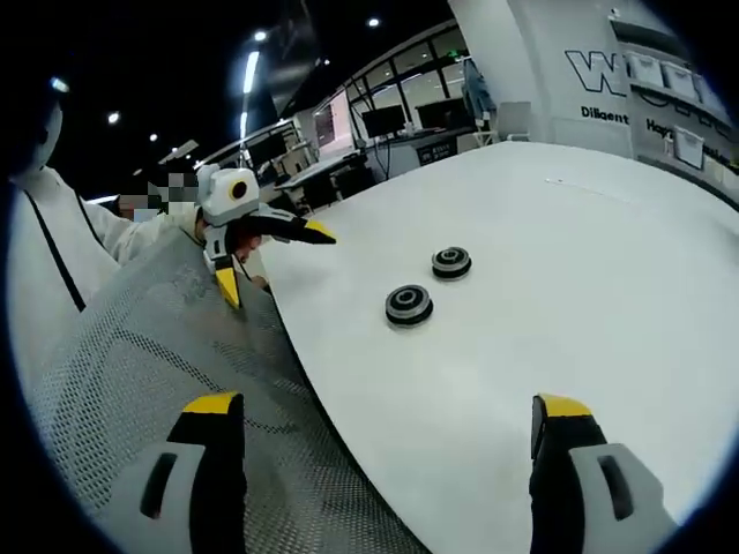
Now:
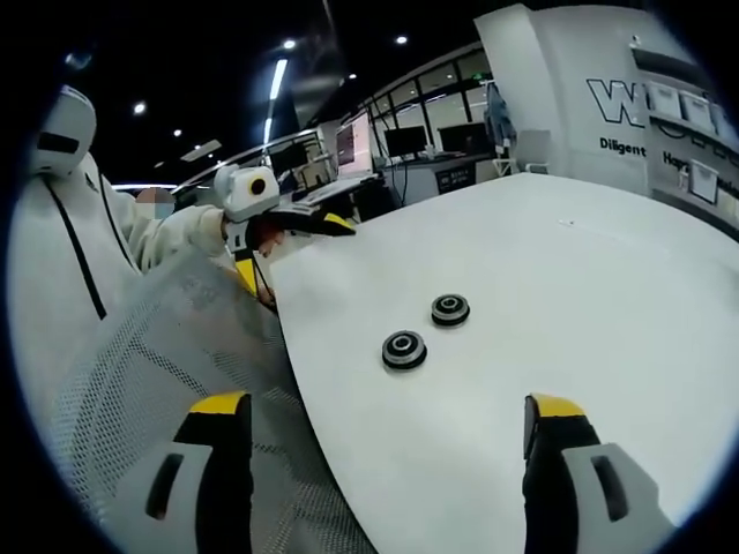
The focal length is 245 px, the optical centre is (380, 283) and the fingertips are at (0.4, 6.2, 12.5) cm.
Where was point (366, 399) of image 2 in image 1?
[372, 360]
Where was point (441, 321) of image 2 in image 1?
[443, 273]
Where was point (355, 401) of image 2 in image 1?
[359, 363]
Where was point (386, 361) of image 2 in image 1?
[390, 317]
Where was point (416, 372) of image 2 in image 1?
[422, 327]
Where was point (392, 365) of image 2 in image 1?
[396, 320]
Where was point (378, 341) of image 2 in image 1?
[380, 298]
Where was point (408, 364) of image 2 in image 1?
[414, 319]
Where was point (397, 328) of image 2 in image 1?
[400, 284]
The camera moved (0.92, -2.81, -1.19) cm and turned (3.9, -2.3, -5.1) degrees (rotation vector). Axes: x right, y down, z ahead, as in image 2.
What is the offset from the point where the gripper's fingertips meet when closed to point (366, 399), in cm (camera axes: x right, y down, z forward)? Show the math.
Same point in image 1: (372, 360)
Lens distortion: too large to triangulate
Depth ≈ 21.0 cm
Right of the camera ≈ -1.3 cm
Down from the camera ≈ 10.8 cm
Offset = (right, down, depth) − fingertips = (-1.3, 10.8, 21.0) − (0.4, 6.2, 12.5) = (-1.7, 4.6, 8.5) cm
If I closed now, would that point be between the fingertips? no
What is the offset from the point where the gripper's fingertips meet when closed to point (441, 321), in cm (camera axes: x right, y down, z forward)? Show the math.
Same point in image 1: (443, 273)
Lens distortion: small
With the camera's turn undone = (443, 273) rotated by (-3.9, 2.3, 5.1) degrees = (454, 296)
Disparity in y = 296 − 321 = -25 px
Pixels from centre = 296 − 283 = 13 px
Depth = (focal length × move down − pixels from centre × move ahead) / disparity = (245 × (-2.81) − 13 × (-1.19)) / (-25) = (-688.45 − (-15.47)) / (-25) = -672.98 / (-25) = 26.9 cm
Right of the camera ≈ 6.9 cm
Down from the camera ≈ 4.2 cm
Offset = (right, down, depth) − fingertips = (6.9, 4.2, 26.9) − (0.4, 6.2, 12.5) = (6.5, -2.0, 14.4) cm
If I closed now, would that point be between the fingertips? no
